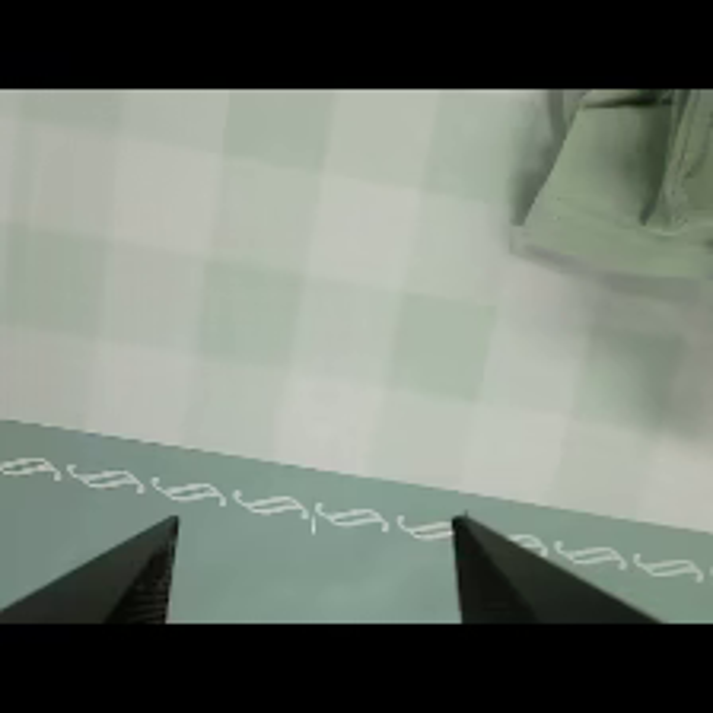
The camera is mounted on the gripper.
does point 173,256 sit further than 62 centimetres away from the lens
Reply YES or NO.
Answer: NO
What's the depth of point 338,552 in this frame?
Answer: 32.6 centimetres
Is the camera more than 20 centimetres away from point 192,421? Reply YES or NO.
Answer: YES
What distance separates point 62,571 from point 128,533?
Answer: 3.5 centimetres
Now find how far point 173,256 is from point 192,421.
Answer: 7.0 centimetres
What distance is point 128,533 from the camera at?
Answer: 32.2 centimetres
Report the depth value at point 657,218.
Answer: 29.6 centimetres
